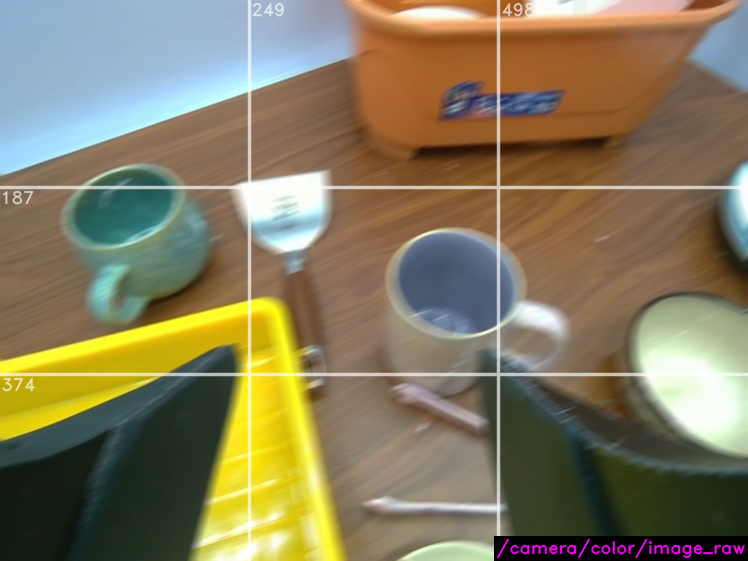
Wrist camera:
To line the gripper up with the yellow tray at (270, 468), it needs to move 7.4 cm left.
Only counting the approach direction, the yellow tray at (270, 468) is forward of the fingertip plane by 4.2 cm.
